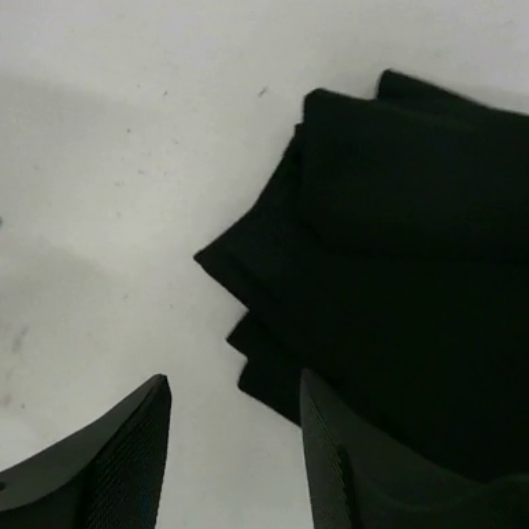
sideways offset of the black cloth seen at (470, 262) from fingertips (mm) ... right by 97
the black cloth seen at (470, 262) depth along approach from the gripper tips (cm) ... 7.9
